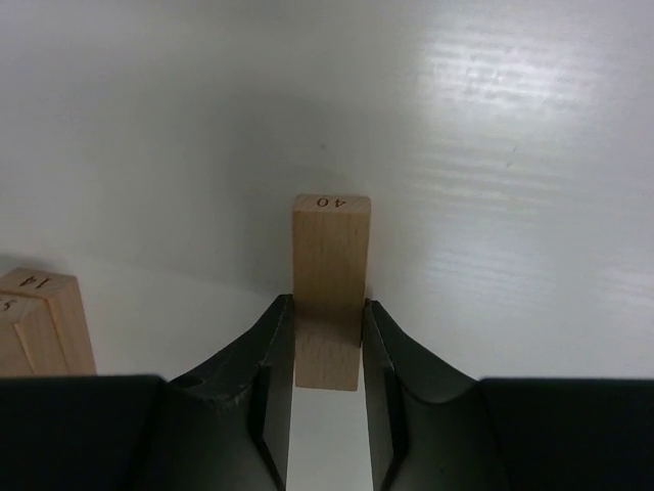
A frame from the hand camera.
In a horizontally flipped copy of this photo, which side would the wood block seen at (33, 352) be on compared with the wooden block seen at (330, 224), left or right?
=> right
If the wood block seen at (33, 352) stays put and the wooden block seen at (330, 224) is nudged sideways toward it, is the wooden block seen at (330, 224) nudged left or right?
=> left
